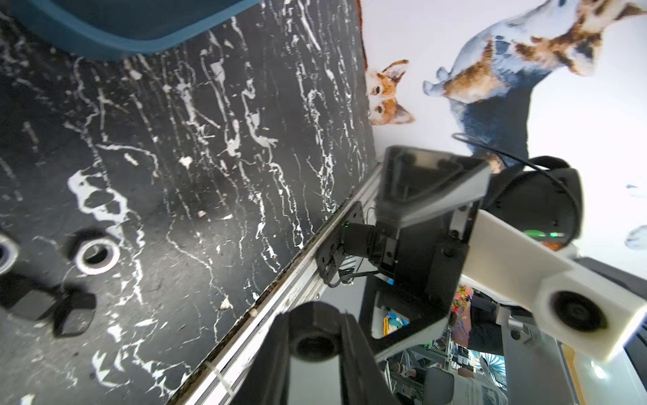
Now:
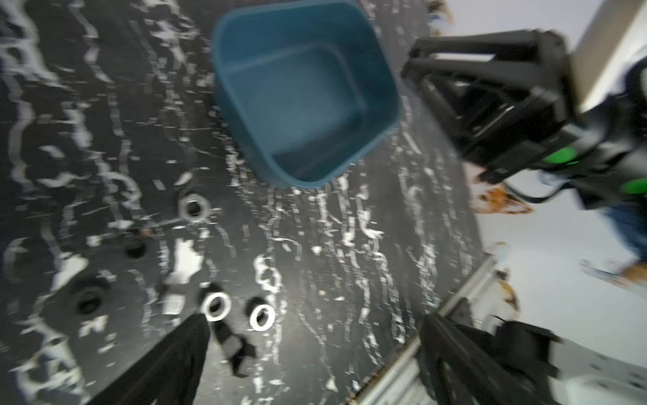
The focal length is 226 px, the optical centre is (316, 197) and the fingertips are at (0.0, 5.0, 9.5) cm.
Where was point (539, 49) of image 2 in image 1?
out of view
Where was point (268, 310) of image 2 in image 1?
[106, 245]
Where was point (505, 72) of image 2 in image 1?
out of view
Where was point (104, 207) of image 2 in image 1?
out of view
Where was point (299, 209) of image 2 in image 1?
[142, 103]
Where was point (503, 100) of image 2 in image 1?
out of view
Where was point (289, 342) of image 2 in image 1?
[158, 276]
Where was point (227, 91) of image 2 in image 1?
out of view
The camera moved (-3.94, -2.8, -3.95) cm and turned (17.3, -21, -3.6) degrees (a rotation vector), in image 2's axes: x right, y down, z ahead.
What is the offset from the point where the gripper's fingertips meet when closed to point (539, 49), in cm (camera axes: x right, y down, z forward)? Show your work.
In image 1: out of view, so can't triangulate
Depth by eye ~ 17.1 cm
Right of the camera ~ 16.9 cm
Down from the camera ~ -10.5 cm
Offset = (right, down, depth) - fingertips = (16.9, -10.5, 17.1) - (0.0, 5.0, 9.5) = (16.9, -15.5, 7.6) cm
Between the fingers? no
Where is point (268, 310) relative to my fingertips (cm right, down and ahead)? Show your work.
In image 1: (106, 245)
Lens distortion: small
With the camera's turn undone = (106, 245) rotated by (-17.3, 21, 3.6) degrees = (210, 294)
Disparity in x = 210 - 268 = -58 px
Pixels from centre = 210 - 316 = -106 px
Depth = (focal length * move right - pixels from centre * move ahead) / disparity = (226 * (-3.94) - (-106) * (-3.95)) / (-58) = (-890.44 - 418.7) / (-58) = -1309.14 / (-58) = 22.6 cm
Right of the camera ~ -4.9 cm
Down from the camera ~ 10.5 cm
Offset = (right, down, depth) - fingertips = (-4.9, 10.5, 22.6) - (0.0, 5.0, 9.5) = (-4.9, 5.5, 13.1) cm
Between the fingers? no
